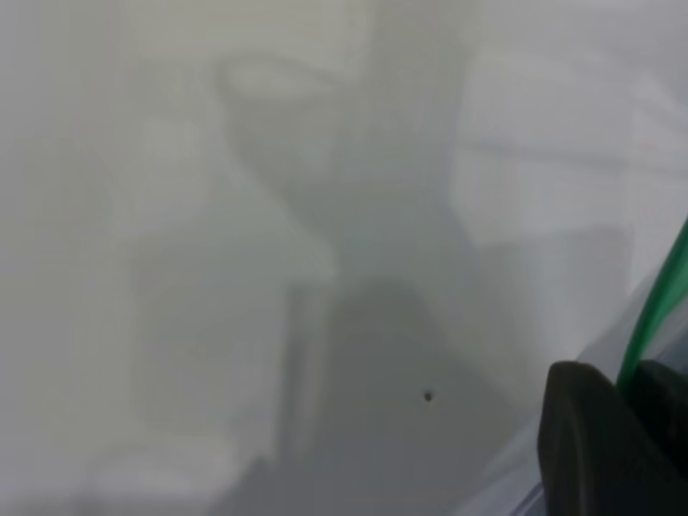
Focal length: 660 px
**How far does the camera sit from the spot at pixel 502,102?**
about 375 millimetres

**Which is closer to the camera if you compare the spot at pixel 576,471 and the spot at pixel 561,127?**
the spot at pixel 576,471

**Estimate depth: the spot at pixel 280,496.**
about 277 millimetres

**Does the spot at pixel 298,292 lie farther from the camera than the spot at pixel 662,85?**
no

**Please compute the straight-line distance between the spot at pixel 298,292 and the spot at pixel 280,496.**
about 90 millimetres

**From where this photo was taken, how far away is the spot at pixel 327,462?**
about 287 millimetres

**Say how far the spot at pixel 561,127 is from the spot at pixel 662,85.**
about 85 millimetres

